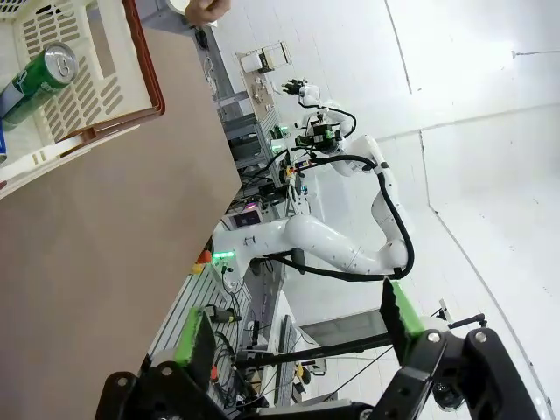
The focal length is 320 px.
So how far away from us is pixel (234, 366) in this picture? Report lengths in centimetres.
It's 83.5 centimetres away.
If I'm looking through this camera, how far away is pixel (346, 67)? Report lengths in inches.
156.3 inches, roughly.
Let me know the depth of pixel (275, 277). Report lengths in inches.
171.7 inches, roughly.
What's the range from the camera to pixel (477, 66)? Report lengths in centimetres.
Approximately 350.2 centimetres.
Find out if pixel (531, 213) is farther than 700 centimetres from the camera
no
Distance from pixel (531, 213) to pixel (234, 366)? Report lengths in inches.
About 174.8 inches.
